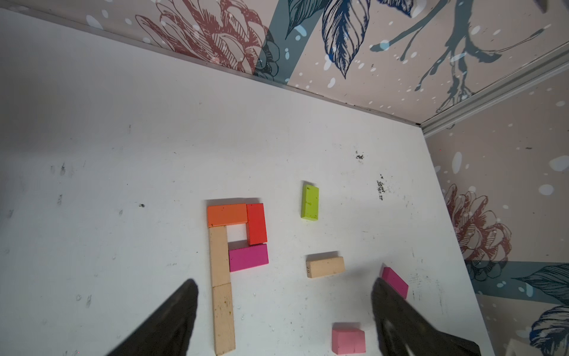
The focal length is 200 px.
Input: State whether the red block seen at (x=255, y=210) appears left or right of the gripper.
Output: Left
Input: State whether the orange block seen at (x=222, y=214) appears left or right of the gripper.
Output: Left
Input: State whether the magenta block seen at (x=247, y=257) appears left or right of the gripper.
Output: Left
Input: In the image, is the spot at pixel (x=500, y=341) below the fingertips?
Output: Yes
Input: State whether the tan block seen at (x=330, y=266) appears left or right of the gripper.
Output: Right
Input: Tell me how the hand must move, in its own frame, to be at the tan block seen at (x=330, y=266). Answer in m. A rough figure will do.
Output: Right 0.09 m, down 0.21 m, forward 0.19 m
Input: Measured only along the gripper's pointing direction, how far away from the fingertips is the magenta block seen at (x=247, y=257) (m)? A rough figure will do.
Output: Approx. 0.16 m
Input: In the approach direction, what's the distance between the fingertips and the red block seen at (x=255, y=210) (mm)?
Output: Approx. 208 mm
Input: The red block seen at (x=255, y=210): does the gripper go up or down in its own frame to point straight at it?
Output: Down
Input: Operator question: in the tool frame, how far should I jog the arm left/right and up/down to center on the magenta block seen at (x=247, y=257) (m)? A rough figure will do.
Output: Left 0.05 m, down 0.16 m
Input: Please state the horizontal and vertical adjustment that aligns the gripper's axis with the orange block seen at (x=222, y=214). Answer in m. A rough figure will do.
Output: Left 0.09 m, down 0.10 m
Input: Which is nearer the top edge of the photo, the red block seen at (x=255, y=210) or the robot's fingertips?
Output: The red block seen at (x=255, y=210)
